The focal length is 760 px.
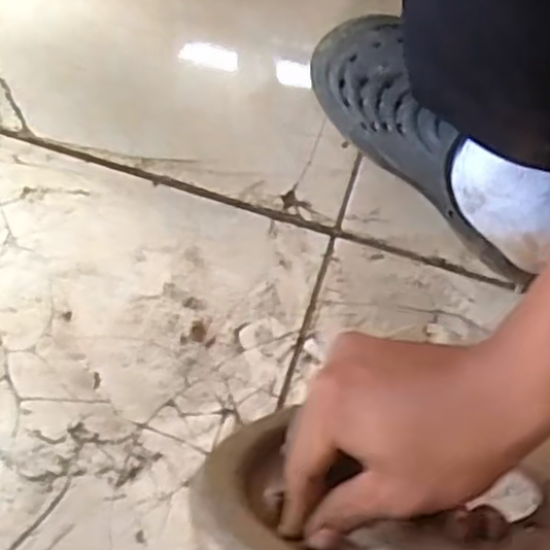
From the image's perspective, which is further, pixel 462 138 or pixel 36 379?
pixel 36 379

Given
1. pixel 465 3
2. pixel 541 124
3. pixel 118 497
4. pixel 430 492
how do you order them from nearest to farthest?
pixel 430 492
pixel 465 3
pixel 541 124
pixel 118 497

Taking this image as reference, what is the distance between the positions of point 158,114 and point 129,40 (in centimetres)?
7.2

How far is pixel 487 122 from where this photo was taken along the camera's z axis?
47.7cm

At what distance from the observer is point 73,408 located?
60.8cm

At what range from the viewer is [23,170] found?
2.056ft

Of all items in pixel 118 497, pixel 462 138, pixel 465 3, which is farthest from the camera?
pixel 118 497

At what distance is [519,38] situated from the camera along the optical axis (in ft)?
1.352

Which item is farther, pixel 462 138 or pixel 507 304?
pixel 507 304

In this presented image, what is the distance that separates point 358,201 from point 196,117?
0.155 m

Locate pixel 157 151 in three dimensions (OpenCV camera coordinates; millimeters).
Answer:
(-99, -104, 632)

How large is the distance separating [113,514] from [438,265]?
324 millimetres

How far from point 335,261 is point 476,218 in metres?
0.123

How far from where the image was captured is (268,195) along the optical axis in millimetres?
630

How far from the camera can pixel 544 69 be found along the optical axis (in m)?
0.428

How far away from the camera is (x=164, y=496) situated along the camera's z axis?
599mm

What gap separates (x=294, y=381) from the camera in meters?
0.612

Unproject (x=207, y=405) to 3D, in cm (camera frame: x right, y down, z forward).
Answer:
(-5.4, 10.4, 60.8)

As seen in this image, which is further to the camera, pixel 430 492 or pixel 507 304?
pixel 507 304

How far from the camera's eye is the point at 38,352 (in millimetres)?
611

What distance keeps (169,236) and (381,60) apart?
221 millimetres

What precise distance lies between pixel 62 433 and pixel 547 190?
40.6 centimetres

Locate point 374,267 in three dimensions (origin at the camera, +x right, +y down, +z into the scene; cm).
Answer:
(8.1, -0.6, 62.1)
